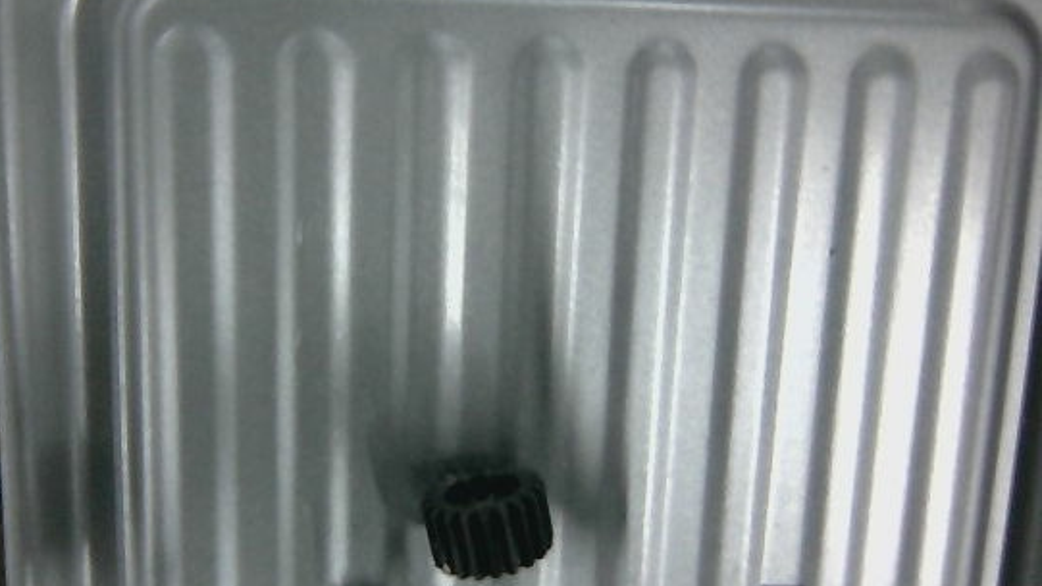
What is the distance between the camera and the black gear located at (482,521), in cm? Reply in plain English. From the viewpoint of this photo, the black gear located at (482,521) is 15.4 centimetres away.
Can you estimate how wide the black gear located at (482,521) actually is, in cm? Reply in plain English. The black gear located at (482,521) is roughly 2.2 centimetres across.
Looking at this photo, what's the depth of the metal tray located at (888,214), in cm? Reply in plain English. The camera sees the metal tray located at (888,214) at a depth of 17.0 centimetres.
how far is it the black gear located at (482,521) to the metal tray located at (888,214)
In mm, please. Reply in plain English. The vector from the black gear located at (482,521) to the metal tray located at (888,214) has a length of 97 millimetres.
